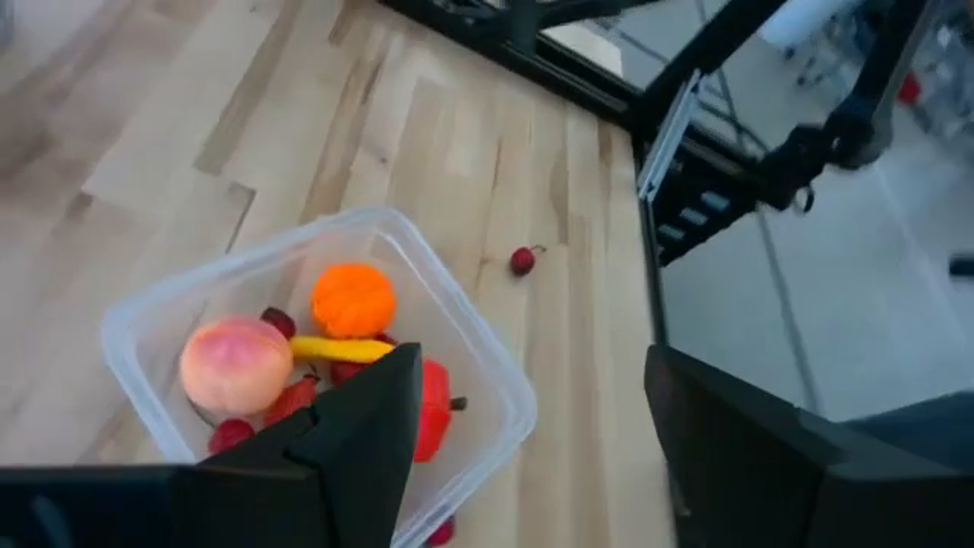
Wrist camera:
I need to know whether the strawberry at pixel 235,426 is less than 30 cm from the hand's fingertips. yep
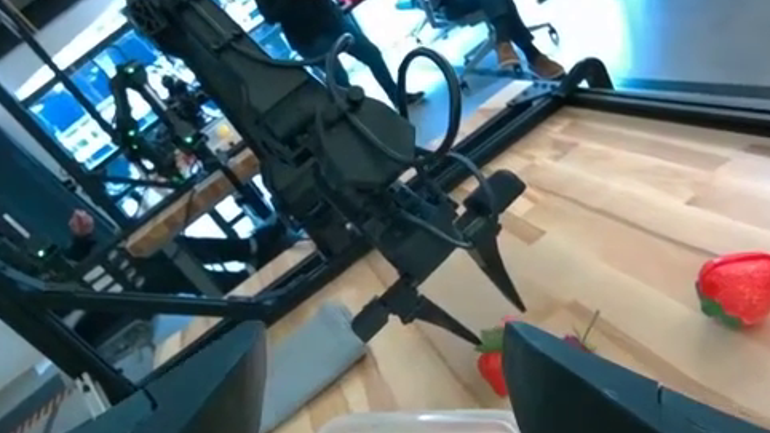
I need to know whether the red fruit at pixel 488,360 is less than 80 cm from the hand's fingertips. yep
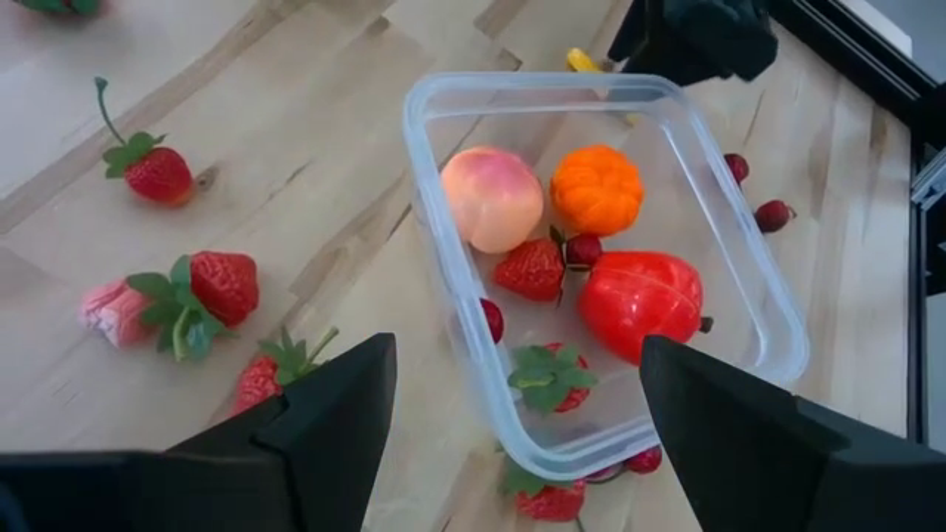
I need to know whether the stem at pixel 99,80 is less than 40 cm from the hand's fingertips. yep
